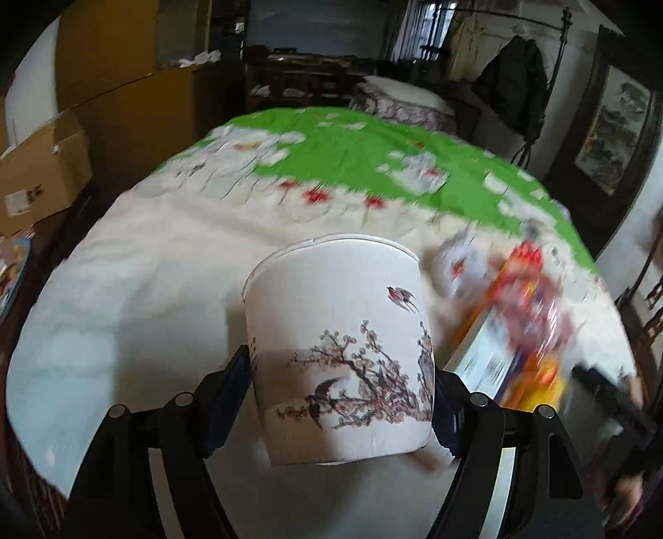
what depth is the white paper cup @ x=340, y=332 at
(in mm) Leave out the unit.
82
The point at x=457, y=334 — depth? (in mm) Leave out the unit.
181
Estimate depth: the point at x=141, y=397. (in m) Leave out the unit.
0.116
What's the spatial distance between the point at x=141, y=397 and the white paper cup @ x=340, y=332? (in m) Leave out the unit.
0.141
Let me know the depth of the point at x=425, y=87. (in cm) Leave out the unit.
181.6
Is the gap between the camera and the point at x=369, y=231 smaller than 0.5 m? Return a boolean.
True
